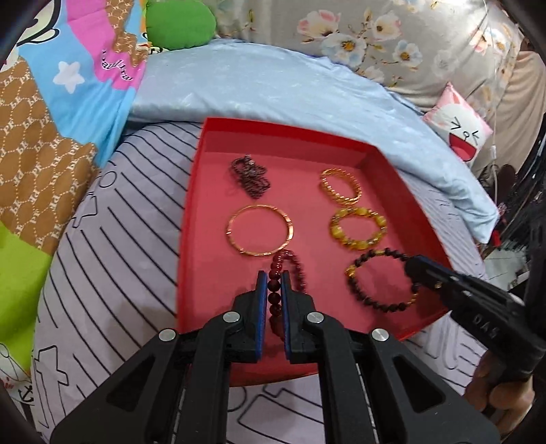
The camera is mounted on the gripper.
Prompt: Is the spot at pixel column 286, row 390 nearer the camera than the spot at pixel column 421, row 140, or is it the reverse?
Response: Looks like the spot at pixel column 286, row 390.

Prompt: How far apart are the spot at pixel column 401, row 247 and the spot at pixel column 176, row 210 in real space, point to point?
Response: Somewhere around 0.25 m.

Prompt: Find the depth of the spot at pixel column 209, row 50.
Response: Around 0.53 m.

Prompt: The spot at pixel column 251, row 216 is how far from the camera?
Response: Maybe 0.20 m.

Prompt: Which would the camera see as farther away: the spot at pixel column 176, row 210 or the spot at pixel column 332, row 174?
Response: The spot at pixel column 332, row 174 is further away.

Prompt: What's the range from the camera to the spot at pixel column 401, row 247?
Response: Its depth is about 0.22 m.

